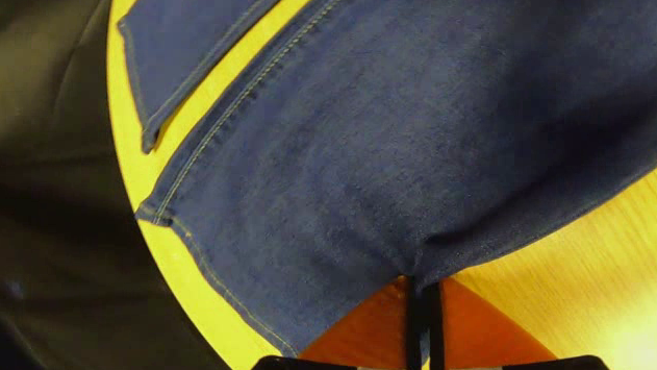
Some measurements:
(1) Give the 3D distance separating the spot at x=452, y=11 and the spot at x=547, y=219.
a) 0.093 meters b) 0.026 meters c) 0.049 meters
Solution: a)
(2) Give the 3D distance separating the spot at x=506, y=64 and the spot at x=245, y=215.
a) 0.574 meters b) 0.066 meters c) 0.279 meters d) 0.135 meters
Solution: d)
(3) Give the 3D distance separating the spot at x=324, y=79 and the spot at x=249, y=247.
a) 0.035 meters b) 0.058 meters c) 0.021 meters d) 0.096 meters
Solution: d)
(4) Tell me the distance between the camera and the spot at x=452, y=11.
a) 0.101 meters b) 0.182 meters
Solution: a)
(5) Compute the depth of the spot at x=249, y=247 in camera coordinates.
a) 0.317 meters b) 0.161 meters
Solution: b)
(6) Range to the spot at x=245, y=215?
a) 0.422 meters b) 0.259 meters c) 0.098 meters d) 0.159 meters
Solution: d)
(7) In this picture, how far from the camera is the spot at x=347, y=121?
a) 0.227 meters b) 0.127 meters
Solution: b)
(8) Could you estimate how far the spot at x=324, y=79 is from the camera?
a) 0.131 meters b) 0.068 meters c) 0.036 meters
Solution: a)
